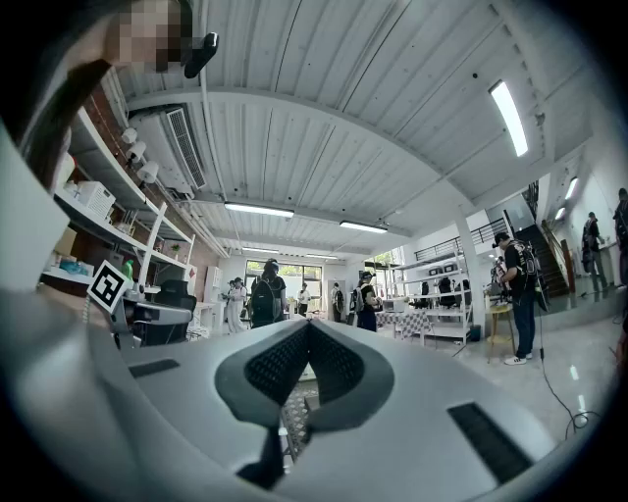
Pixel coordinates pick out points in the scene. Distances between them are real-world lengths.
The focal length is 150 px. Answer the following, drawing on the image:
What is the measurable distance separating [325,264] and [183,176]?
486.4 cm

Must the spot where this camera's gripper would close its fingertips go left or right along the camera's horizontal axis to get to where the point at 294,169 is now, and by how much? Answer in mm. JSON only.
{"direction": "left", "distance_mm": 267}

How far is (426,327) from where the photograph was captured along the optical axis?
205.5 centimetres

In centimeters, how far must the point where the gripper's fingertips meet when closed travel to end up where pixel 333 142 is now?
210.0

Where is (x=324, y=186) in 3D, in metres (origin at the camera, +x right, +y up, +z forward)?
(0.200, 1.068, 2.469)

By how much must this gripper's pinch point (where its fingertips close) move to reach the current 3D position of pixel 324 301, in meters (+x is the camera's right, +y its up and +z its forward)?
(0.431, -1.931, 5.187)

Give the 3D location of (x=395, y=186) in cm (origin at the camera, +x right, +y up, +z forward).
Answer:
(147.0, 108.5, 231.7)

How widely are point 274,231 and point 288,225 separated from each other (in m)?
0.62

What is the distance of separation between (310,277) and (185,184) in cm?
455.7

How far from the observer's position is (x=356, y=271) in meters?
5.73

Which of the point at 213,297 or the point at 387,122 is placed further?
the point at 213,297

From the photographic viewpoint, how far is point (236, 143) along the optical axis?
1612 mm

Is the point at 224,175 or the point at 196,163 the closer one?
the point at 196,163

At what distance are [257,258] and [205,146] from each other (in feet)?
13.64

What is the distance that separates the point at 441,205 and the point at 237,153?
156.26 inches

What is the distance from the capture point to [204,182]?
6.402 feet

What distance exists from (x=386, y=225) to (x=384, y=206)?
844 mm

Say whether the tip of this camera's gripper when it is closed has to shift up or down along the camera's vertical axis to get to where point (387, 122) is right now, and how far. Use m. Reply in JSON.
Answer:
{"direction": "up", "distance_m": 1.500}

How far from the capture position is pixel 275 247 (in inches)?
201.32

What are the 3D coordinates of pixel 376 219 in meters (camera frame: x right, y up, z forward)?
(1.543, 0.703, 3.409)

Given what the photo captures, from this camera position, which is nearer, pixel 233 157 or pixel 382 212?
pixel 233 157

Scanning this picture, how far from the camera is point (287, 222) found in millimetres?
3680

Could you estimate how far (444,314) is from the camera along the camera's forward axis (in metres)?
2.27

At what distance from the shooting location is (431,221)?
3227mm

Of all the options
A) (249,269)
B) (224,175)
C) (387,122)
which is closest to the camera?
(387,122)

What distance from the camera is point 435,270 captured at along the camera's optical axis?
285.2 cm

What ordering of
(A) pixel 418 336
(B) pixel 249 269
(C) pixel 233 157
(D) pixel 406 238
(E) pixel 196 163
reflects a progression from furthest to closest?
(B) pixel 249 269
(D) pixel 406 238
(A) pixel 418 336
(C) pixel 233 157
(E) pixel 196 163
